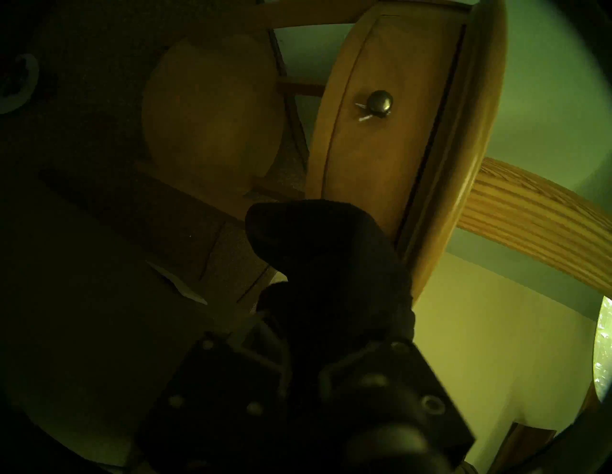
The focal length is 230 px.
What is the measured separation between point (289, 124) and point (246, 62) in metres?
0.399

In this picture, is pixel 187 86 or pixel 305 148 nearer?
pixel 187 86

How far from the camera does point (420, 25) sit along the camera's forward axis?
0.154m

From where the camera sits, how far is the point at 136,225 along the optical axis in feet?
1.798

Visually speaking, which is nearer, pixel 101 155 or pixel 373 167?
pixel 373 167

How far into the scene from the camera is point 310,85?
0.547 m

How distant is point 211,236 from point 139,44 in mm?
574

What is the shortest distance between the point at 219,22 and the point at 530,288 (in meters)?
1.465

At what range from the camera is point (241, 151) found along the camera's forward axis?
0.591m

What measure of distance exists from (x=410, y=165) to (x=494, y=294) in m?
1.164

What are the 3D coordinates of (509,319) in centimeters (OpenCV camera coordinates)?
(91.6, 37.5, 88.2)

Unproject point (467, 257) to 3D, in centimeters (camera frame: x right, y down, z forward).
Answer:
(77.4, 10.3, 103.5)

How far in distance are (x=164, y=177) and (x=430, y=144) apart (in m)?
0.465

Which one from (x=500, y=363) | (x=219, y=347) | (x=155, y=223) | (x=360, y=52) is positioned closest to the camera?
(x=219, y=347)

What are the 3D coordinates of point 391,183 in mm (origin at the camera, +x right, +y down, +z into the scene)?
(67, -40, 176)

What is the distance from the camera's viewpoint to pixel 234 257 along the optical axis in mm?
924

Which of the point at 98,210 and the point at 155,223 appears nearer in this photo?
the point at 98,210

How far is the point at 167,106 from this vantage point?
0.416 metres

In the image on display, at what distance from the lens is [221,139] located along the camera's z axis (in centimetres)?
52.7

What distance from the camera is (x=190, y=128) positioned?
46.1 centimetres

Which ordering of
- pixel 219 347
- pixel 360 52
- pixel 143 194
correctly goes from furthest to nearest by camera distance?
1. pixel 143 194
2. pixel 360 52
3. pixel 219 347

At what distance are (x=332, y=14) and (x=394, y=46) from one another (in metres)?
0.137

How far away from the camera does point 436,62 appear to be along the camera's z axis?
0.144m
